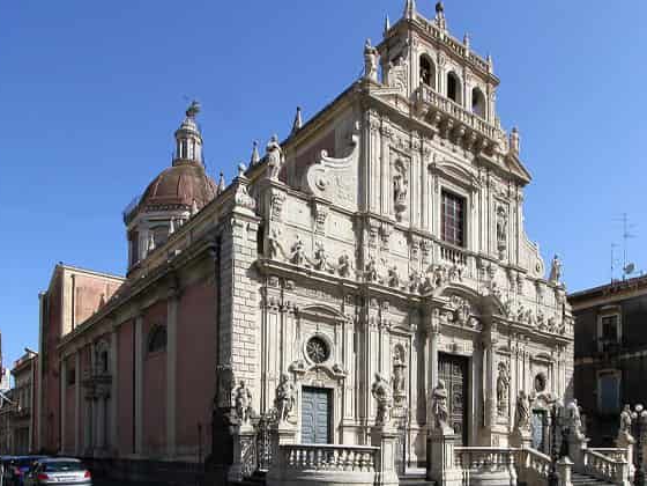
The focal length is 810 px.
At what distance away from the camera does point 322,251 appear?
22.8m

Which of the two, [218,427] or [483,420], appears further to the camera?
[483,420]

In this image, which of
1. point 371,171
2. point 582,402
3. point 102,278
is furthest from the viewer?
point 102,278

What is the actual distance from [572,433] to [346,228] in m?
9.03

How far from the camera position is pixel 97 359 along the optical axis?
32.8 meters

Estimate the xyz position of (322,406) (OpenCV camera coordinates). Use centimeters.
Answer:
(-1, 449, 2227)

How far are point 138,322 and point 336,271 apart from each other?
26.2 ft

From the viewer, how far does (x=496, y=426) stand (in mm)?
25993

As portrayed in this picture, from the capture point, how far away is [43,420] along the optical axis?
41.7m

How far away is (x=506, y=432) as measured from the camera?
26.3 meters

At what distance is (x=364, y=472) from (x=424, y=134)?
1229 centimetres

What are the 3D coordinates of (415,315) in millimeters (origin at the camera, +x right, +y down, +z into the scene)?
(2830, 2224, 24756)

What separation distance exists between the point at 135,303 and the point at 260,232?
7.52 m

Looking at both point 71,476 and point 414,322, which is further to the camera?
point 414,322

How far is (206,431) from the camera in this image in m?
21.1

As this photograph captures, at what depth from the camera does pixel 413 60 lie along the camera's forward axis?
87.8 feet

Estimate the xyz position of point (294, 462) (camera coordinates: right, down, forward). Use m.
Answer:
(-0.64, 4.79, 17.79)

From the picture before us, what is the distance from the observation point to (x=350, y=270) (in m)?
23.3

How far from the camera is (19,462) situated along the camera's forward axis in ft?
78.8

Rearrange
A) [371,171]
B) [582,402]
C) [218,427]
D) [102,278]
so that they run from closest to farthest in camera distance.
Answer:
[218,427] → [371,171] → [582,402] → [102,278]

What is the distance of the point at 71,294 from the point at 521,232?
24.1 m

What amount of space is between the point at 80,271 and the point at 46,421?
7.69m

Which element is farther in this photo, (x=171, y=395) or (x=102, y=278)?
(x=102, y=278)
